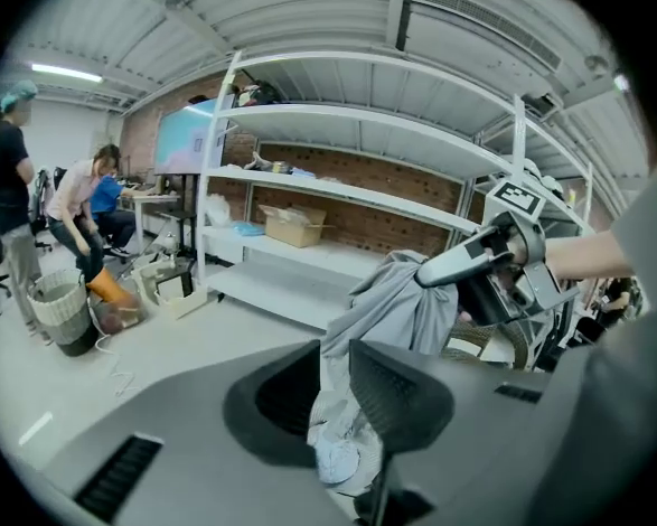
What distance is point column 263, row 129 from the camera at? roughly 106.7 centimeters
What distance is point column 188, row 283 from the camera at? roughly 114.9 centimeters
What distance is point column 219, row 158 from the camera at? roughly 106.1 centimeters
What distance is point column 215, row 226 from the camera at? roughly 105.9 centimeters
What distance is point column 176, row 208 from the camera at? roughly 147.6 centimeters
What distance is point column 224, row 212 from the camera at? roughly 109.8 centimeters
